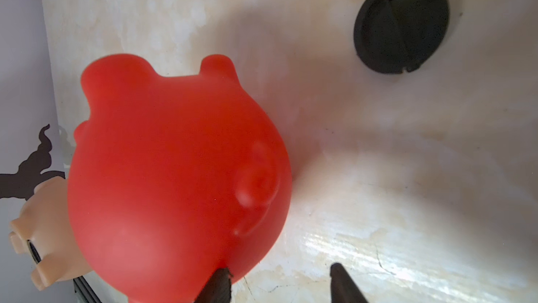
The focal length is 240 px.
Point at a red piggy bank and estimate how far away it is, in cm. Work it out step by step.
Position in the image: (179, 193)
Opposite edges: (94, 61), (237, 279)
Apparent size = √((237 - 94)² + (279 - 61)²) = 261 px
Real size ≈ 9.9 cm
Depth = focal length × real size / apparent size = 240 × 9.9 / 261 = 9.1 cm
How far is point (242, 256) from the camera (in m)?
0.09
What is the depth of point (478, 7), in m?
0.09
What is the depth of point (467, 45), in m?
0.10
